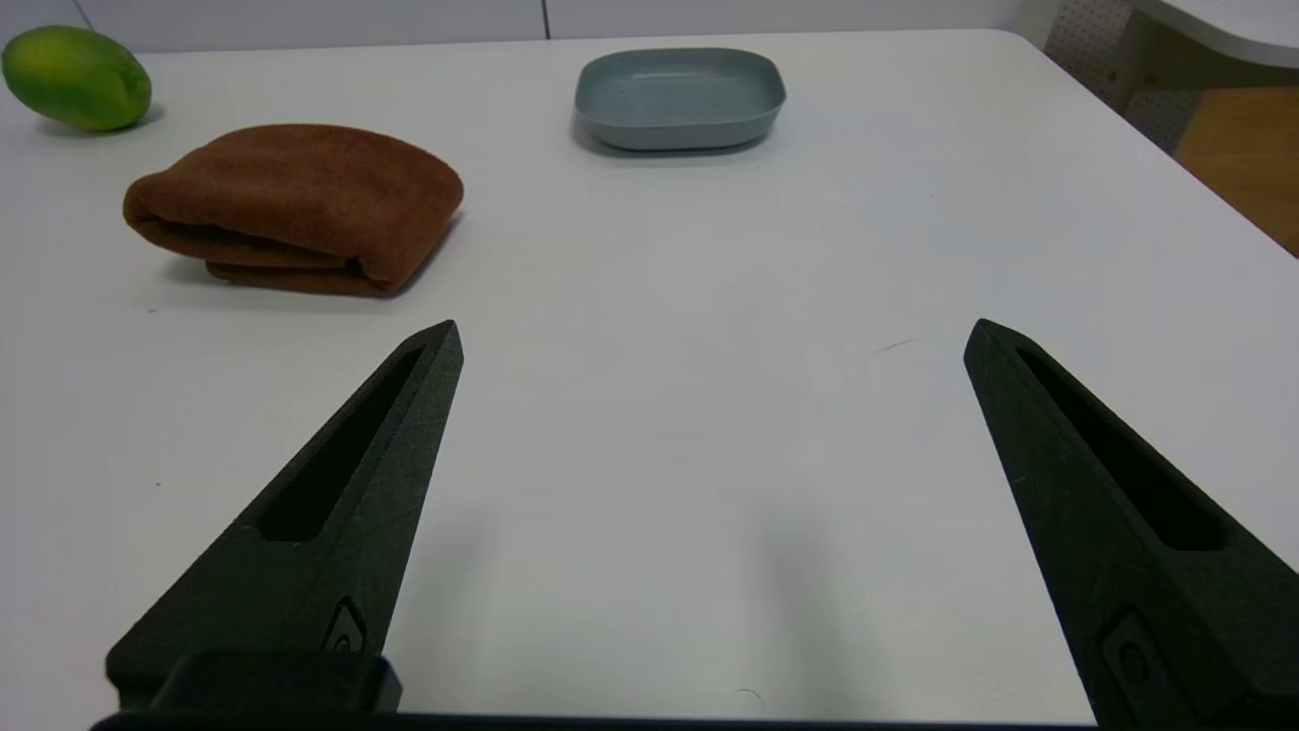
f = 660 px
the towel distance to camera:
28.5 cm.
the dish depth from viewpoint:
46.7 cm.
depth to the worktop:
24.3 cm.
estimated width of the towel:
8.4 cm.
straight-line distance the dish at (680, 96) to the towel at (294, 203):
28.0 cm.
